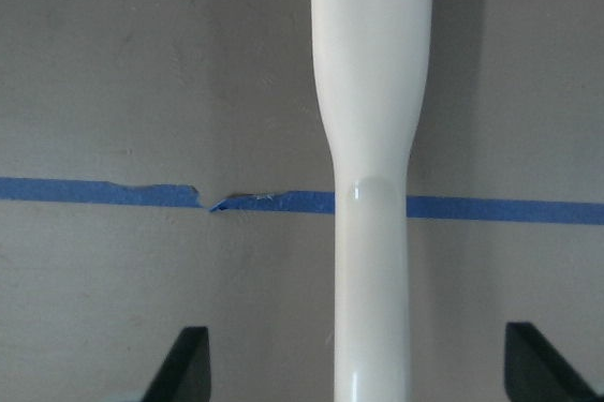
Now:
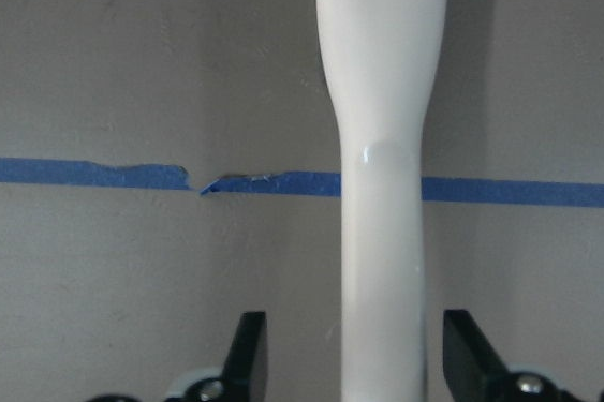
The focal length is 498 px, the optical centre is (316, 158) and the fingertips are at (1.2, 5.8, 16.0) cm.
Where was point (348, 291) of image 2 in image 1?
[339, 307]
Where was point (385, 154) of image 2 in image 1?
[373, 188]
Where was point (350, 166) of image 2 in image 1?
[342, 197]
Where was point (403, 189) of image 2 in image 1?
[389, 220]
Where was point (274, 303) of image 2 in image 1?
[276, 311]
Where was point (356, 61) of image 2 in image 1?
[349, 101]
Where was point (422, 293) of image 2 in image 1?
[406, 311]
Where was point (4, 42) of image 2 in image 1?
[32, 74]
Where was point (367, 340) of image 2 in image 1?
[360, 353]
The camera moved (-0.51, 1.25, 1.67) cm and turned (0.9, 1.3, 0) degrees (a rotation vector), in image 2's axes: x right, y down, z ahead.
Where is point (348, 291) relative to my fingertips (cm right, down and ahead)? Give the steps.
Match in image 1: (339, 307)
Lens distortion: small
Without the rotation = (339, 307) rotated by (-0.9, -1.3, 0) degrees = (328, 315)
Shift in y = 315 - 291 = 24 px
Pixels from centre = 315 - 158 = 157 px
Depth = (focal length × move down - pixels from centre × move ahead) / shift = (498 × 1.25 - 157 × 1.67) / 24 = (622.5 - 262.19) / 24 = 360.31 / 24 = 15.0 cm
Right of the camera = (x - centre x) × depth / focal length = (348 - 316) × 15.0 / 498 = 1.0 cm
Down from the camera = (y - centre y) × depth / focal length = (291 - 158) × 15.0 / 498 = 4.0 cm
From the fingertips = (right, down, depth) - fingertips = (1.0, 4.0, 15.0) - (1.2, 5.8, 16.0) = (-0.2, -1.8, -1.0) cm
If I closed now, would that point be between the fingertips? no
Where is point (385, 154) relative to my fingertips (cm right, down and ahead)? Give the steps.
Match in image 1: (373, 188)
Lens distortion: small
Without the rotation = (373, 188) rotated by (-0.9, -1.3, 0) degrees = (362, 196)
Shift in y = 196 - 154 = 42 px
Pixels from centre = 196 - 158 = 38 px
Depth = (focal length × move down - pixels from centre × move ahead) / shift = (498 × 1.25 - 38 × 1.67) / 42 = (622.5 - 63.46) / 42 = 559.04 / 42 = 13.3 cm
Right of the camera = (x - centre x) × depth / focal length = (385 - 316) × 13.3 / 498 = 1.8 cm
Down from the camera = (y - centre y) × depth / focal length = (154 - 158) × 13.3 / 498 = -0.1 cm
From the fingertips = (right, down, depth) - fingertips = (1.8, -0.1, 13.3) - (1.2, 5.8, 16.0) = (0.6, -5.9, -2.7) cm
If I closed now, would that point be between the fingertips? no
